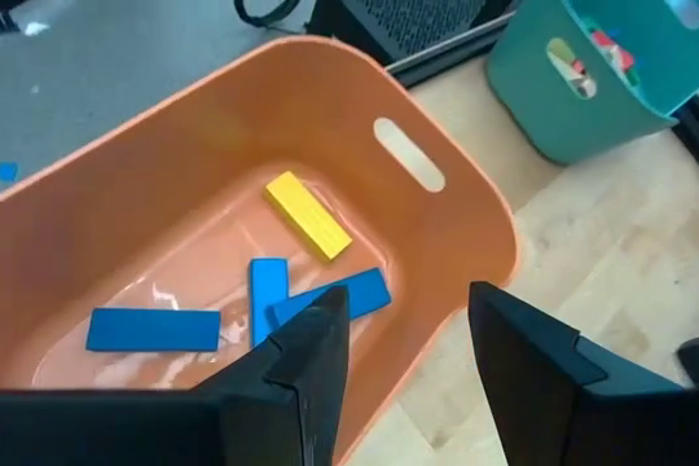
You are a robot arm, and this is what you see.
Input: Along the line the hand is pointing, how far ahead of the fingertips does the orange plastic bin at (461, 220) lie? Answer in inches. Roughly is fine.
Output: 6 inches
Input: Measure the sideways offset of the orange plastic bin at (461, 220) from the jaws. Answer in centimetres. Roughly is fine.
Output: right: 5 centimetres
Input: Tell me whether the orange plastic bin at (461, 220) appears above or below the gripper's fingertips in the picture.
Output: above
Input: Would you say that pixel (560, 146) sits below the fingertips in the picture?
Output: no
